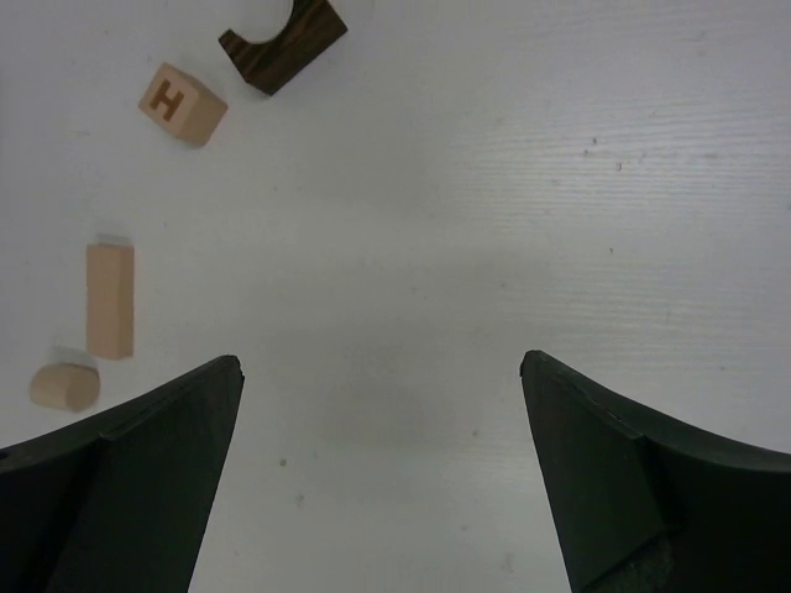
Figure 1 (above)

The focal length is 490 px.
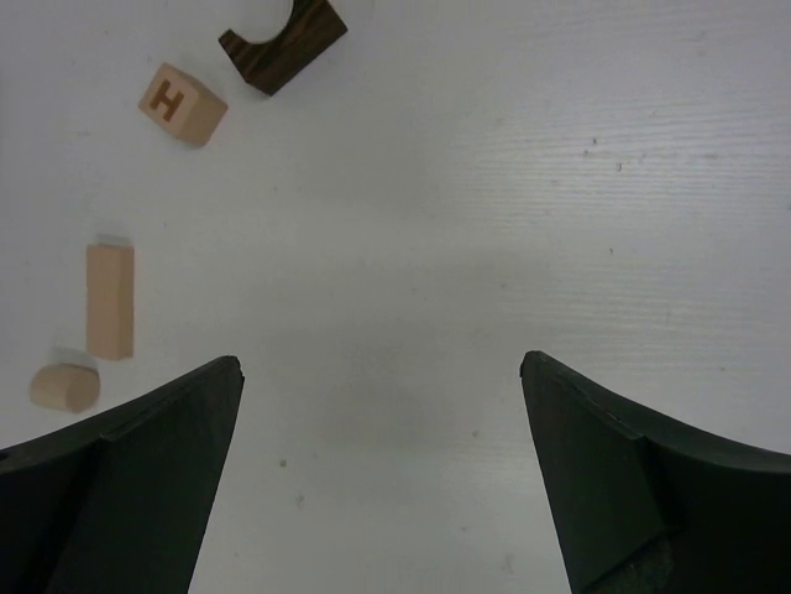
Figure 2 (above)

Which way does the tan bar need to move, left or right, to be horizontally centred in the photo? Right.
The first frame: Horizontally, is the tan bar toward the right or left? Left.
